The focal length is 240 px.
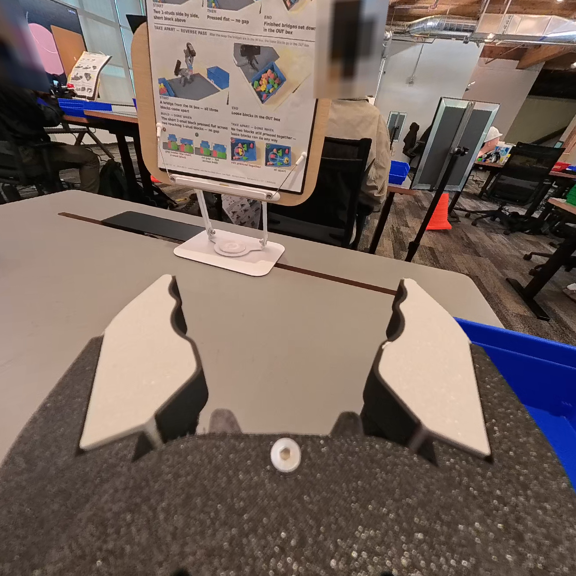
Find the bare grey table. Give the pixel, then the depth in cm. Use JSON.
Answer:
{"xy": [78, 280], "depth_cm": 43.0}

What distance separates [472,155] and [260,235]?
946 millimetres

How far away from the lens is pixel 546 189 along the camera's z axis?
3.184 meters

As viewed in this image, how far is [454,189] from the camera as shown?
3.410 feet

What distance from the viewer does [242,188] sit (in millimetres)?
449

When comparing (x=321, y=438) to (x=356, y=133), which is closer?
(x=321, y=438)

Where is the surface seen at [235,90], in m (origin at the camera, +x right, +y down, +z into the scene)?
(-0.085, -0.323, 0.396)

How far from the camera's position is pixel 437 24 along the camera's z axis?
4.587m

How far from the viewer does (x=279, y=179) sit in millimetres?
438

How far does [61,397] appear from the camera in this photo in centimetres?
6.3

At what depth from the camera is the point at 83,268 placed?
1.511ft

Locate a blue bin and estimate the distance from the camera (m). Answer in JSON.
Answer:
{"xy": [523, 358], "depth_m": 0.291}

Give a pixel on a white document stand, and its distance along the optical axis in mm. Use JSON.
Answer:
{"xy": [230, 246], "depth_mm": 578}

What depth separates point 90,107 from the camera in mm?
1915

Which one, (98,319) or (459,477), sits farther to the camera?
(98,319)

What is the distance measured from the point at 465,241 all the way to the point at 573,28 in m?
4.604

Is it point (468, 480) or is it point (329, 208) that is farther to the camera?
point (329, 208)

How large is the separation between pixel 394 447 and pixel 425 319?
54mm

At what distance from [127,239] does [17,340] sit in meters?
0.311

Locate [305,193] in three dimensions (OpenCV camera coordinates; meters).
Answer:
(0.033, -0.173, 0.441)
